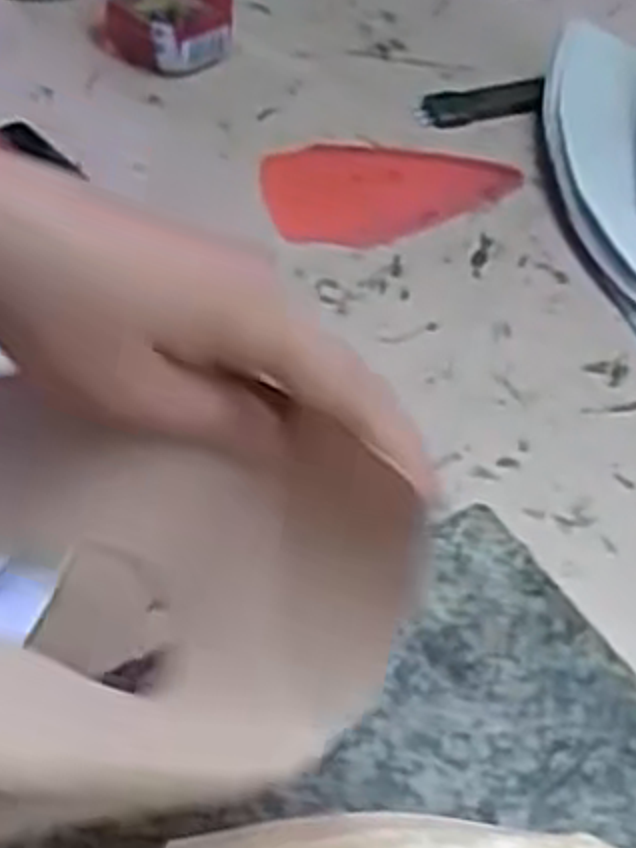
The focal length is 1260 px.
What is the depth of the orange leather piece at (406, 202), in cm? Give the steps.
Edges: (258, 179), (522, 179)
Actual size ≈ 14.5 cm
Size in pixels = 522 − 258 = 264 px
Depth = focal length × actual size ÷ size in pixels = 1260 × 14.5 ÷ 264 = 69.2 cm
